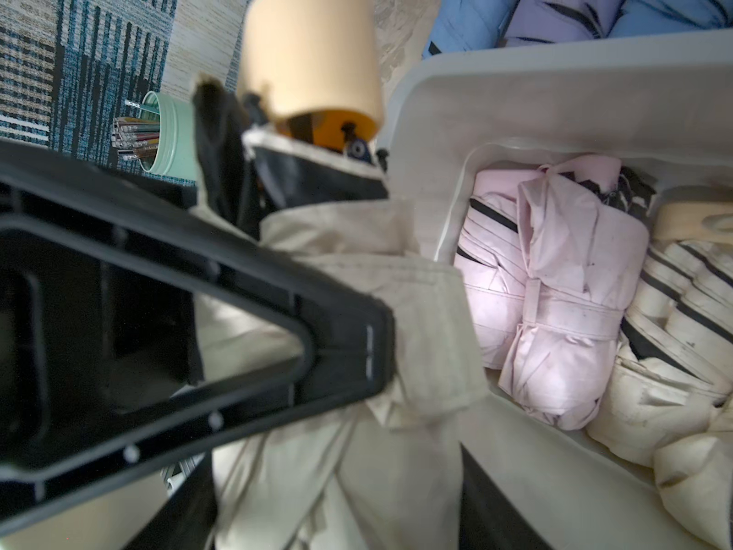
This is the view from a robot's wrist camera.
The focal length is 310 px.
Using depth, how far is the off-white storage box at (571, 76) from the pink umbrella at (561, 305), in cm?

12.9

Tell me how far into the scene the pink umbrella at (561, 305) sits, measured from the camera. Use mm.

218

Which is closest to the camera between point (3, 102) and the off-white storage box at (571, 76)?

off-white storage box at (571, 76)

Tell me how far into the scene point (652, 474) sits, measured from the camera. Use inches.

8.3

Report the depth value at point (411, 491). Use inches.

2.5

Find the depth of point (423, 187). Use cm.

23.2

